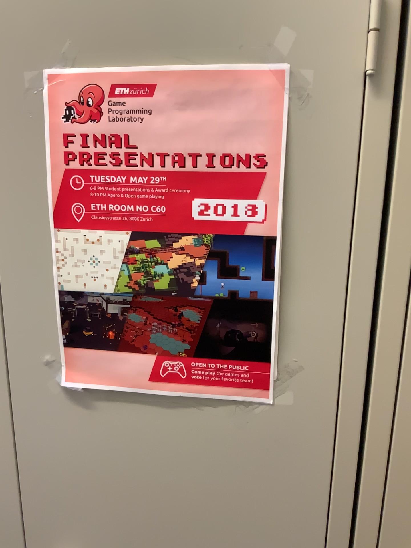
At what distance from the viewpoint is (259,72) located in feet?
1.73

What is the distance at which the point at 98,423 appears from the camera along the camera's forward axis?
2.19 feet

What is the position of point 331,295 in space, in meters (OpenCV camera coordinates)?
(0.16, 0.03, 0.57)

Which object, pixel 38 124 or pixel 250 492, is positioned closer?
pixel 38 124

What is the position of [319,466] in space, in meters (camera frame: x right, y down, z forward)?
(0.16, 0.27, 0.62)

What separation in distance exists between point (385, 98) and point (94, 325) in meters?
0.46

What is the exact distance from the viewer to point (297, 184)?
549mm

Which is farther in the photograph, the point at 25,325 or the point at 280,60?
the point at 25,325

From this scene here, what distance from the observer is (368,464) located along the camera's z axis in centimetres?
61

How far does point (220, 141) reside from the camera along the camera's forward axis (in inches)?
21.5

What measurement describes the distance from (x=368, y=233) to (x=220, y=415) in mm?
312

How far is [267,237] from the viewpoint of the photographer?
564mm

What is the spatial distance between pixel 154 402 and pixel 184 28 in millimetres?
483

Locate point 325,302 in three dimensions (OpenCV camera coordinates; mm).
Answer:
(151, 42, 574)

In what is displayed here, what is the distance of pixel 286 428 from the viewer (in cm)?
62

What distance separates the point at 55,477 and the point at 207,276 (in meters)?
0.41

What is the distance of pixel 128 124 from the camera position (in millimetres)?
557

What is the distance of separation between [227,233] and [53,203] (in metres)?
0.23

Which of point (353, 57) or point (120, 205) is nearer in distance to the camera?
point (353, 57)

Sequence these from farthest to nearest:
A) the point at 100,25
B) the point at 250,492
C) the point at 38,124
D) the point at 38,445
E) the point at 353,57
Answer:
the point at 38,445 > the point at 250,492 > the point at 38,124 > the point at 100,25 > the point at 353,57

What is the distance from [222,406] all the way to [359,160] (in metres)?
0.36

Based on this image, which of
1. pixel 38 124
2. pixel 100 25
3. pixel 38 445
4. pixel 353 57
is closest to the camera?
pixel 353 57

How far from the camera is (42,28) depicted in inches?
21.9
